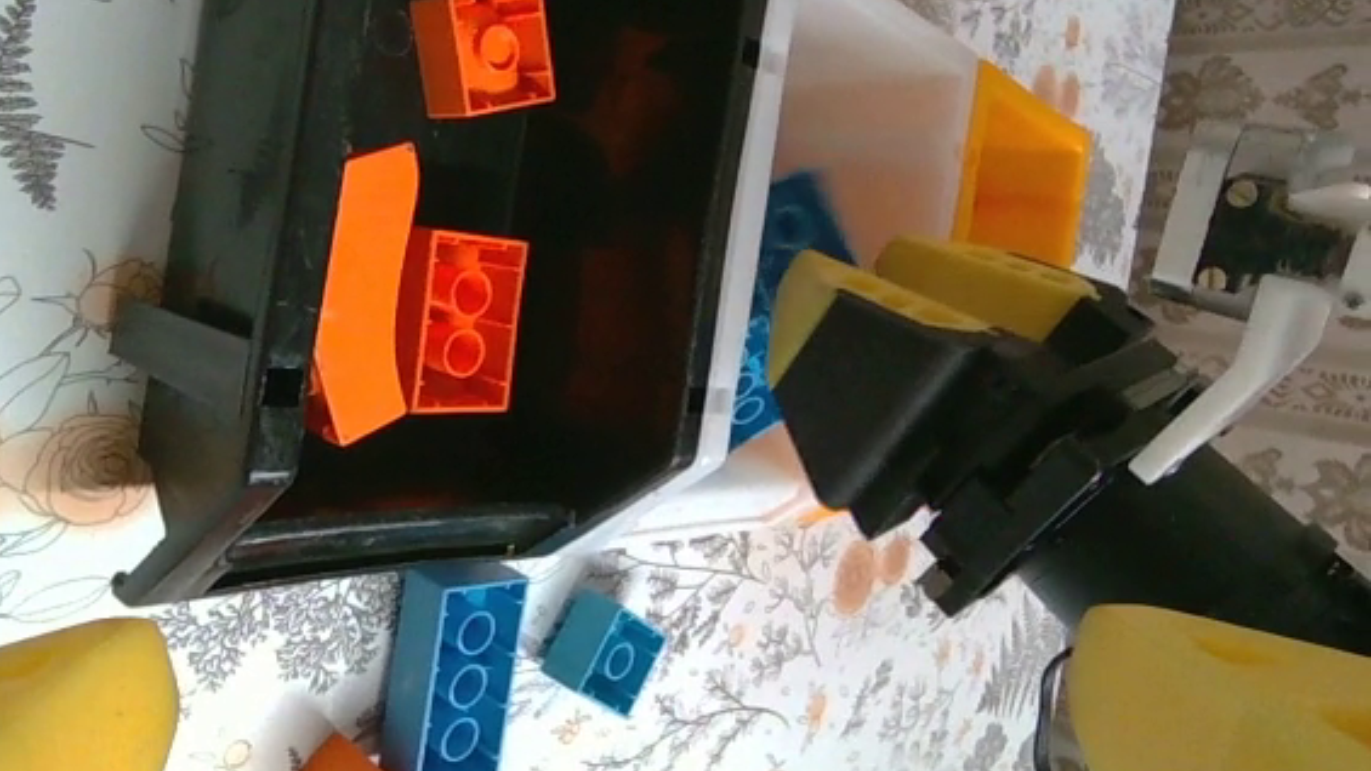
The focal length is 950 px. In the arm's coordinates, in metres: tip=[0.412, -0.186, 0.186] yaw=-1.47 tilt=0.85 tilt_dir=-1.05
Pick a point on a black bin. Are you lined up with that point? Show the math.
Black bin: at (253, 190)
Spot straight below the gripper: (219, 466)
Offset right in the picture ~ 0.026 m
Offset up in the picture ~ 0.046 m
Picture right, in the arm's axes = (cos(yaw), sin(yaw)) = (cos(-1.47), sin(-1.47)) = (0.101, -0.995)
Picture up, in the arm's axes = (-sin(yaw), cos(yaw)) = (0.995, 0.101)
Move = offset right * picture right + offset up * picture up = 0.026 * (0.101, -0.995) + 0.046 * (0.995, 0.101) = (0.048, -0.021) m
Target = tip + move = (0.412, -0.186) + (0.048, -0.021) = (0.460, -0.207) m
Distance to move = sqrt(0.048**2 + (-0.021)**2) = 0.052 m
Lined up (within 0.02 m)? 0.052 >= 0.02, so no
